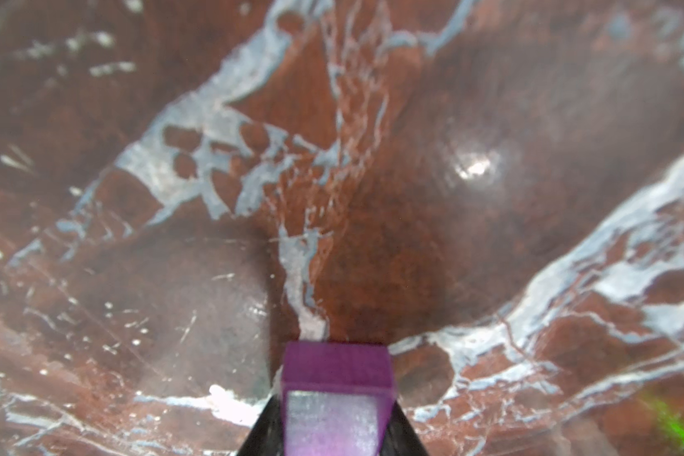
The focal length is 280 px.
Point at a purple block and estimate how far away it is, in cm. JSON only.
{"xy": [337, 378], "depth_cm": 7.3}
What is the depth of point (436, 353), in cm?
8.2
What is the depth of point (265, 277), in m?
0.069
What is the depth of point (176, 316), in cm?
7.6
